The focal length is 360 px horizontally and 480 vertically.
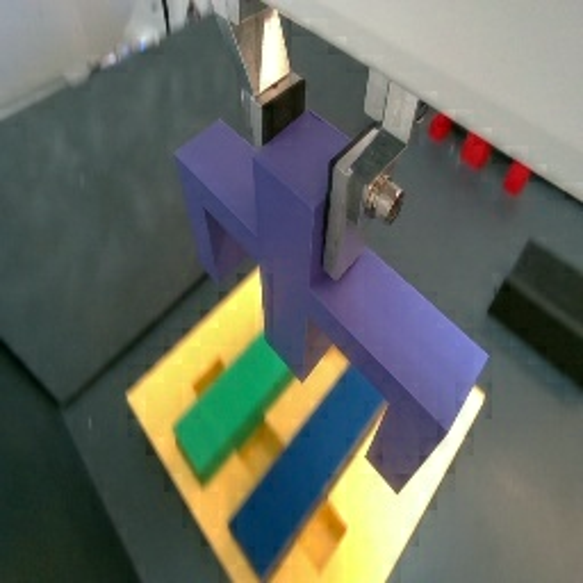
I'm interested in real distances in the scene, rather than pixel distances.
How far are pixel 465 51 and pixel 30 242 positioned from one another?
0.410m

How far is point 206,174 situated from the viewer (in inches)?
7.07

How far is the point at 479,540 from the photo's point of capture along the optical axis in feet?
1.027

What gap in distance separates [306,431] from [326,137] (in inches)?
7.43

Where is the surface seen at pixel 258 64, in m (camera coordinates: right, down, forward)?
(-0.009, -0.062, 0.127)

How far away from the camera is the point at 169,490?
33.6 centimetres

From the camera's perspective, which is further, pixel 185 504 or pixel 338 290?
pixel 185 504

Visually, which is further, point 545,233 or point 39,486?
point 545,233

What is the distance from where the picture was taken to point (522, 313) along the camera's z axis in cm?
39.2

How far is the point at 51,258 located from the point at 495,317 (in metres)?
0.496

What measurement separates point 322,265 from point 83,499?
0.957 ft

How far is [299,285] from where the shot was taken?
0.152 metres

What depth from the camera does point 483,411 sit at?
1.211ft

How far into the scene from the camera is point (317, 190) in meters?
0.124

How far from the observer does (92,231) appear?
1.255 feet

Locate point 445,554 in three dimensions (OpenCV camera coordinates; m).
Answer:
(0.140, 0.171, 0.308)

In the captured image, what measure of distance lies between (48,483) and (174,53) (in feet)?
1.191

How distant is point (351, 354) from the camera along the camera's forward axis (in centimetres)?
14.7

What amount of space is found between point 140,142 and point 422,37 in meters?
0.402

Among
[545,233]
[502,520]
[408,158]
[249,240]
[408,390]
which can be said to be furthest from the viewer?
[408,158]

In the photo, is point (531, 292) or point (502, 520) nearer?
point (502, 520)

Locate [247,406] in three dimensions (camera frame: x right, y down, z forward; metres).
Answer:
(-0.030, 0.069, 0.290)

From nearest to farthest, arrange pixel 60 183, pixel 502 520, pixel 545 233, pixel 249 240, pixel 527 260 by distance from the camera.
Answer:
pixel 249 240, pixel 502 520, pixel 60 183, pixel 527 260, pixel 545 233
